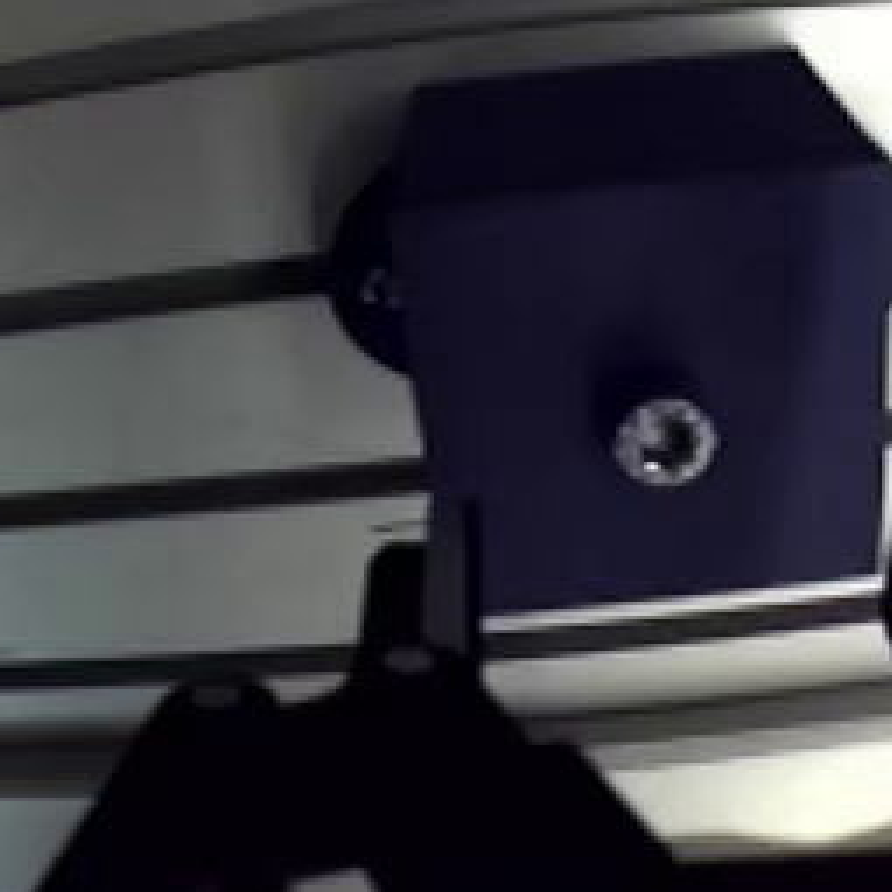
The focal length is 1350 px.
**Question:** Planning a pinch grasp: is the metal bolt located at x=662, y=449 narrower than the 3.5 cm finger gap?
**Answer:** yes

